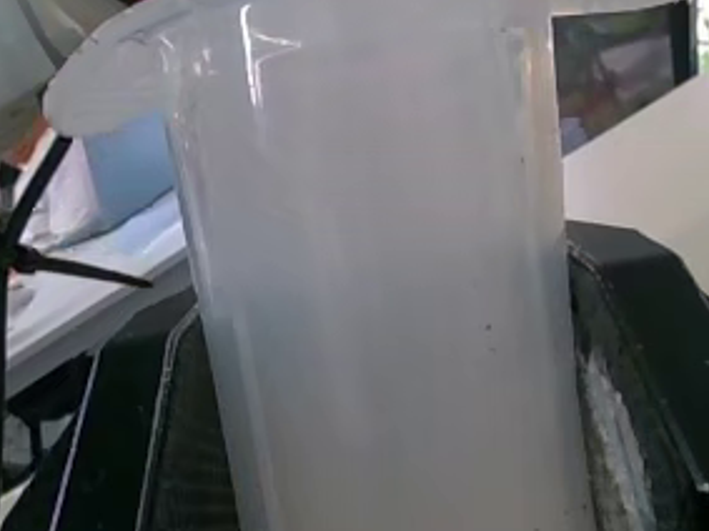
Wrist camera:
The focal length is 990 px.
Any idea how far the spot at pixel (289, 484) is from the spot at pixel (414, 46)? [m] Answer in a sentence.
distance from the spot at pixel (289, 484) to the spot at pixel (414, 46) is roughly 0.037 metres
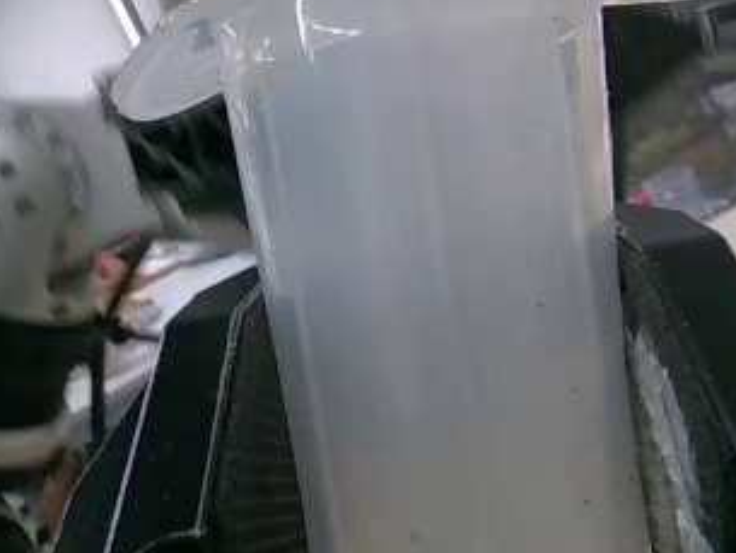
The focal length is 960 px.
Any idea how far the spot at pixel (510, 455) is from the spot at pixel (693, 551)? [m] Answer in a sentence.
distance from the spot at pixel (510, 455) to the spot at pixel (693, 551) is roughly 0.017 metres
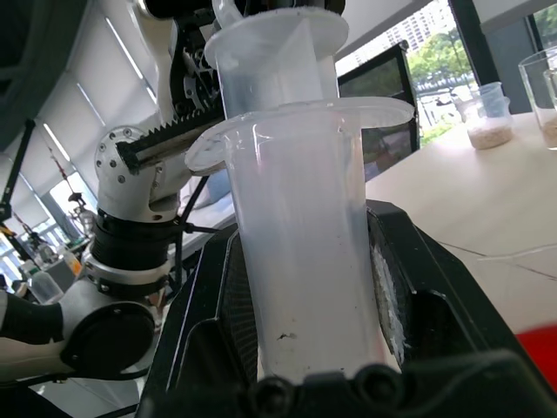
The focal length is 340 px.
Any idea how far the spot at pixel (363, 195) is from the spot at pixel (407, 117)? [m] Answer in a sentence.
distance from the spot at pixel (363, 195) to the spot at pixel (407, 117) is roughly 0.025 metres
